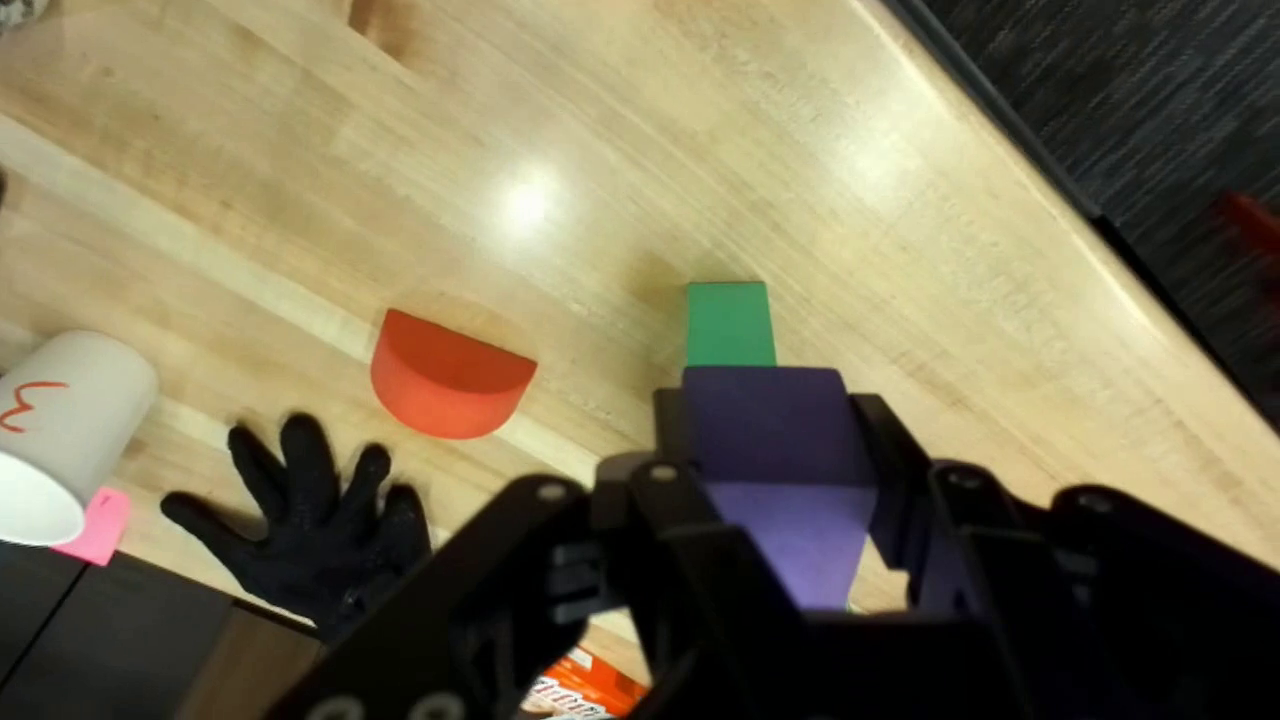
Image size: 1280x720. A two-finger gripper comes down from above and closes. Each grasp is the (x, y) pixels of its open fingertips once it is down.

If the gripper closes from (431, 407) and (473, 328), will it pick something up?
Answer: Yes

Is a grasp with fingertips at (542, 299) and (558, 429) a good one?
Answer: No

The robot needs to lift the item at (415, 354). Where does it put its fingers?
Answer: [[367, 328], [530, 400]]

